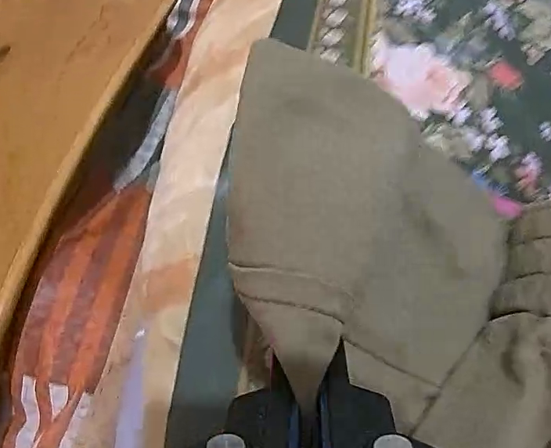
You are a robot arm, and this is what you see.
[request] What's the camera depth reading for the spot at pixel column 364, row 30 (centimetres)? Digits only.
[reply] 26.0
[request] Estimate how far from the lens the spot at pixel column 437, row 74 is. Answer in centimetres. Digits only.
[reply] 24.4
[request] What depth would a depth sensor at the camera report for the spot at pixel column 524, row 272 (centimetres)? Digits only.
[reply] 14.9
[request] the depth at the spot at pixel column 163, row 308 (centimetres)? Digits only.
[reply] 20.4
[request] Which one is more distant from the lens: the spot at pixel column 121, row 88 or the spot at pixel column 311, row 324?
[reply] spot at pixel column 121, row 88
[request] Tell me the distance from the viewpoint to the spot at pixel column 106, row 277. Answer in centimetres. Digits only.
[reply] 28.8
